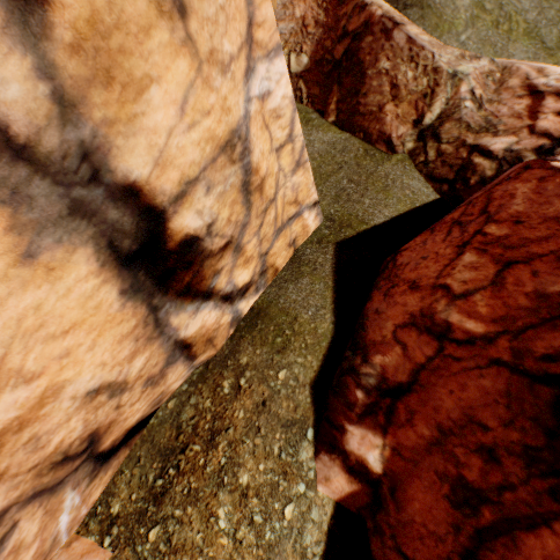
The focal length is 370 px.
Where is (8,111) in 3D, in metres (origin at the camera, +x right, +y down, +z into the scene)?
(-2.05, -1.28, 2.73)

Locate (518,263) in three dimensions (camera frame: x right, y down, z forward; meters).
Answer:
(3.86, -0.29, 5.91)

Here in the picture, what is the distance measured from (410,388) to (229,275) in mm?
3729

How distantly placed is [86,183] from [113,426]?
4.18 meters

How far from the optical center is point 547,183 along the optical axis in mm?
6243

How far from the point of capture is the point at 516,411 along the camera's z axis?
17.7 ft

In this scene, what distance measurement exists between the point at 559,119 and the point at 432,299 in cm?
622

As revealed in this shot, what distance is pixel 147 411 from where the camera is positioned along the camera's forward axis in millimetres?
7183

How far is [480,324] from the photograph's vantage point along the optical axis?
5.85 metres

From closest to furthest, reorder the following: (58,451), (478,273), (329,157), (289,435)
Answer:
(58,451), (478,273), (289,435), (329,157)

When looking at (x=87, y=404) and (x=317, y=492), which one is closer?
(x=87, y=404)

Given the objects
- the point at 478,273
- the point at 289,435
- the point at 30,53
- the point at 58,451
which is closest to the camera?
the point at 30,53

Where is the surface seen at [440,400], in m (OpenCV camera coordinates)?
(2.52, 1.87, 5.96)

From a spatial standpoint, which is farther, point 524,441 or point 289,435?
point 289,435

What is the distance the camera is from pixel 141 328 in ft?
18.0

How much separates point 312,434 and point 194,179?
4.83m

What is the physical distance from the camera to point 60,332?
4217 millimetres

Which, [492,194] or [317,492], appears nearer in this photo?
[317,492]

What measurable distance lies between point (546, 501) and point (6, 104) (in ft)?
23.7

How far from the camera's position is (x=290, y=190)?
792 centimetres

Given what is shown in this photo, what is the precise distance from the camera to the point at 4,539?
16.7 ft

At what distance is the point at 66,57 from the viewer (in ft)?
9.42

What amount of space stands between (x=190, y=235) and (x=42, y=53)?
9.75 feet
